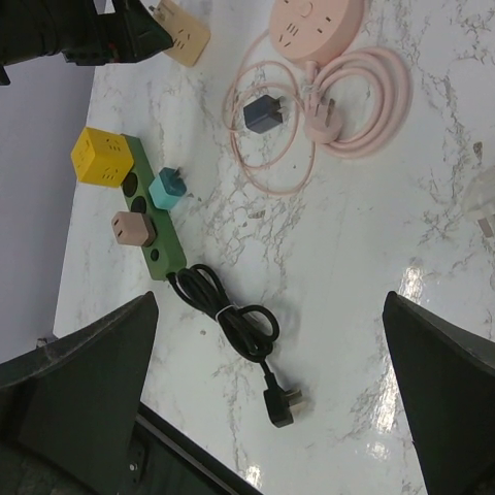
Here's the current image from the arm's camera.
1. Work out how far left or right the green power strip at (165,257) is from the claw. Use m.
0.139 m to the left.
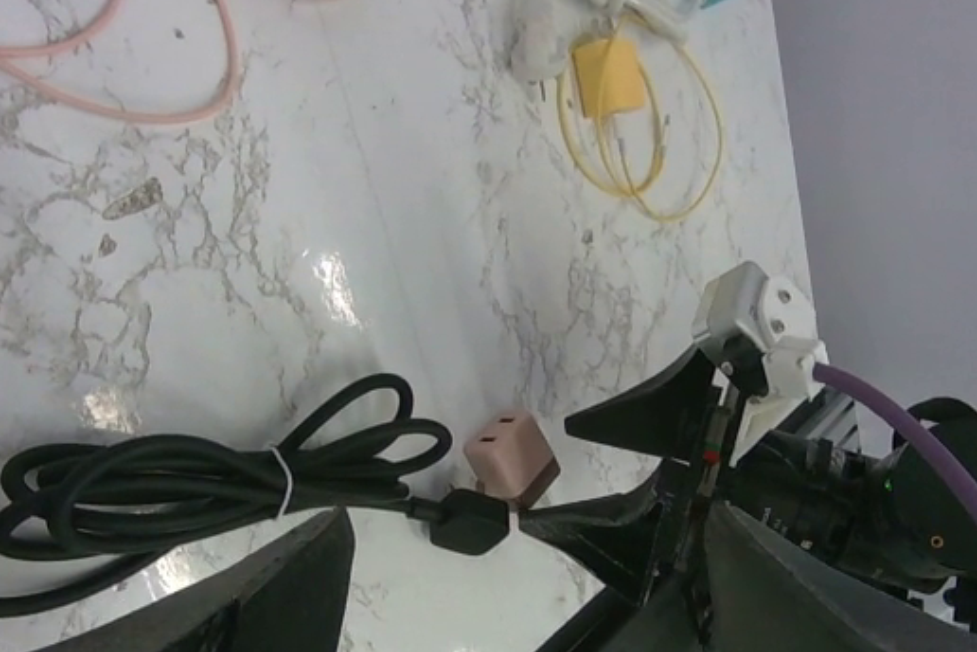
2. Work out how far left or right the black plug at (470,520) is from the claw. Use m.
0.030 m to the left.
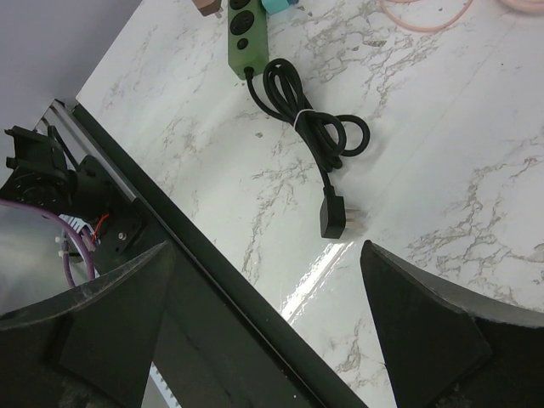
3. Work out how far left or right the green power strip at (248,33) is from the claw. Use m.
0.024 m to the left.
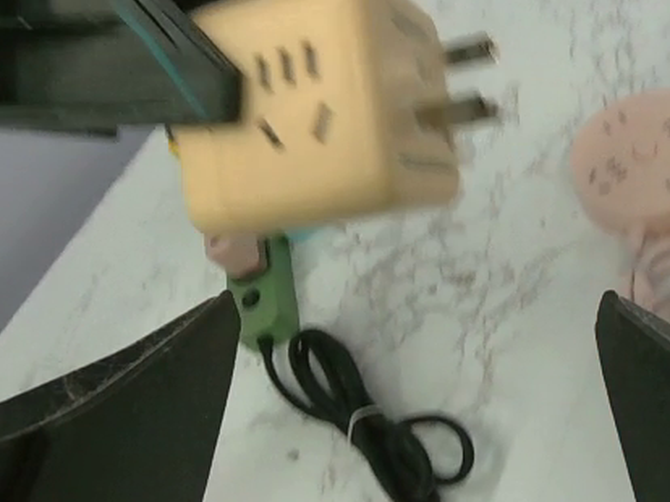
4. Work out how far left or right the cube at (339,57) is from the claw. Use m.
0.016 m to the left.
